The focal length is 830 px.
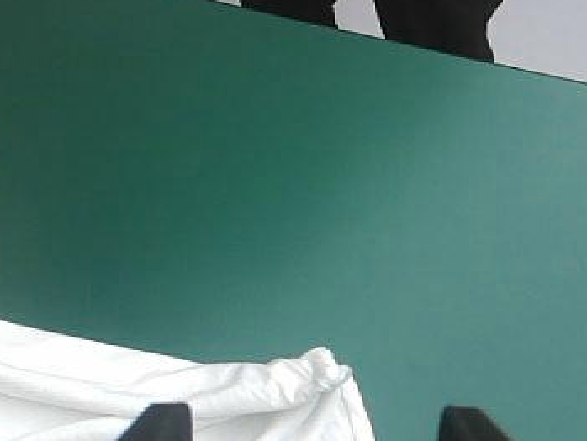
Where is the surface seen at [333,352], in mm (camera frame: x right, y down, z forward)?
(25, 83, 519)

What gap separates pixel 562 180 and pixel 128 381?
1.131 ft

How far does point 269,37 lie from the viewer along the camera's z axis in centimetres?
69.5

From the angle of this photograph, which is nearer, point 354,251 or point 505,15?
point 354,251

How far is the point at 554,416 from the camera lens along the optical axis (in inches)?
19.69

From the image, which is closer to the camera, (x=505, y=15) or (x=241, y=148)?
(x=241, y=148)

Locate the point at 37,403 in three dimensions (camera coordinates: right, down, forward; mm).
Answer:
(-149, 107, 486)

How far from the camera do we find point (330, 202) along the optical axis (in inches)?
23.34

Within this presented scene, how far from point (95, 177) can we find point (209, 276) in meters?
0.119

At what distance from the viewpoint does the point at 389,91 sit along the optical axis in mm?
664

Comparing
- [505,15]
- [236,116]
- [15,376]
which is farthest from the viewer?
[505,15]

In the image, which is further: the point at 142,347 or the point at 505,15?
the point at 505,15

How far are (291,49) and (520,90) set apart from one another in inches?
7.42

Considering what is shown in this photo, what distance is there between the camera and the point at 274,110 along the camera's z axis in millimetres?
646

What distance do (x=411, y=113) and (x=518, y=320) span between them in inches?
7.63

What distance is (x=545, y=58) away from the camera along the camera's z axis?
1750mm

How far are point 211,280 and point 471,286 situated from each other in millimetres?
174

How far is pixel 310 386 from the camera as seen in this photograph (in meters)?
0.497

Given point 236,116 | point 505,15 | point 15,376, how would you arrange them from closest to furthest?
point 15,376 → point 236,116 → point 505,15

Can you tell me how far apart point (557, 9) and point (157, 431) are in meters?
1.902

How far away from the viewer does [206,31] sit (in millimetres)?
697

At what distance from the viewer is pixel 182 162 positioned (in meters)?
0.609

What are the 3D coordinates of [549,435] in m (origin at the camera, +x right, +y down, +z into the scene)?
(0.153, 0.128, 0.493)
